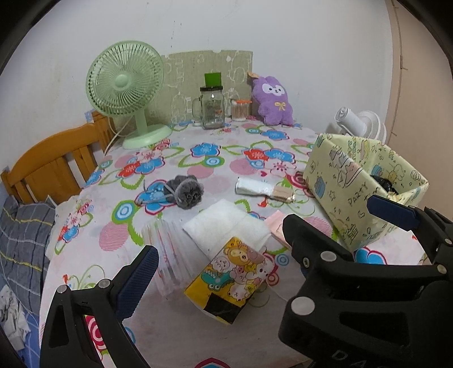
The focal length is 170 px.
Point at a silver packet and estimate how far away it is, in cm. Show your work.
Pixel: (255, 188)
Edges: (235, 184), (294, 195)
Span in pixels = √((294 − 235)² + (195 − 184)²) = 60 px
True span ≈ 9.4 cm
Depth = focal length × true span ÷ span in pixels = 170 × 9.4 ÷ 60 = 26.6 cm
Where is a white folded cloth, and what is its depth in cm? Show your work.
Pixel: (226, 226)
Edges: (204, 253), (249, 214)
Span in pixels = √((249 − 204)² + (253 − 214)²) = 60 px
True span ≈ 6.9 cm
Depth = focal length × true span ÷ span in pixels = 170 × 6.9 ÷ 60 = 19.6 cm
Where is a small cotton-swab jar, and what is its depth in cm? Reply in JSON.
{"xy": [241, 111], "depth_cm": 56.2}
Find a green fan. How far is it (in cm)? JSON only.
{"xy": [127, 91], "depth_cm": 31.1}
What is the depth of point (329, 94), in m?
0.649
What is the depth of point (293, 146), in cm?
41.8
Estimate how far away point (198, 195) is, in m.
0.249
